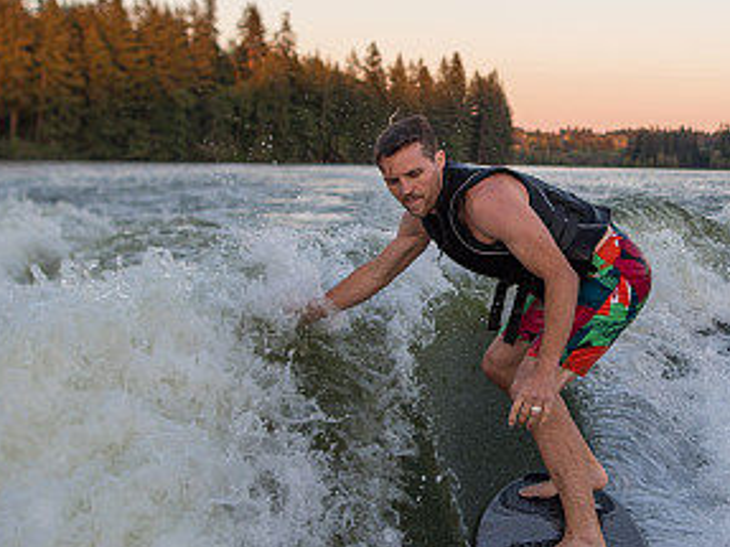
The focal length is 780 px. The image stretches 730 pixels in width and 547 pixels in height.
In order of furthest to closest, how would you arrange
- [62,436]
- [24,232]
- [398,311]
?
[24,232] > [398,311] > [62,436]

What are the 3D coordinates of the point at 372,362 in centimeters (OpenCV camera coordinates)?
(12, 65, 571)

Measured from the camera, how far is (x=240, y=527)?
3.68 metres

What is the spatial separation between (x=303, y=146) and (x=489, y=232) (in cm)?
7383

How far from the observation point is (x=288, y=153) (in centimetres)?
7621

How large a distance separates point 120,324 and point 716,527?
11.2ft

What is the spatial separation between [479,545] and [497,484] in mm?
859

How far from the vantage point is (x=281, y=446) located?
4357 mm

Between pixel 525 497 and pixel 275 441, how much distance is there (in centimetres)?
138

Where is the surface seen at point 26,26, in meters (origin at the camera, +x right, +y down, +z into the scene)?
(-24.77, -18.95, 67.97)

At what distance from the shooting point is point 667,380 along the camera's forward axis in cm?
632

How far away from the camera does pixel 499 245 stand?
3544 mm

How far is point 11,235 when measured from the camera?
10532 mm

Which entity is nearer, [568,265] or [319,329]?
[568,265]

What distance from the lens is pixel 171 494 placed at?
362 centimetres

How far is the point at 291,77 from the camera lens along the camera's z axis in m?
79.6

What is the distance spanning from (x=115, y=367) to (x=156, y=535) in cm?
111

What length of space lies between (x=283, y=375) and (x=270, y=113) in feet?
241

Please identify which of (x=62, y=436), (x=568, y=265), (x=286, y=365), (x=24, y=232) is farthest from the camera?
(x=24, y=232)

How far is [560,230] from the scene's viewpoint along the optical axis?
3.43 metres

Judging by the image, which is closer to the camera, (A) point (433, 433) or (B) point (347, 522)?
(B) point (347, 522)

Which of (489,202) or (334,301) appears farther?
(334,301)

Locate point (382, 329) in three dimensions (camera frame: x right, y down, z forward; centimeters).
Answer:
(20, 45, 619)
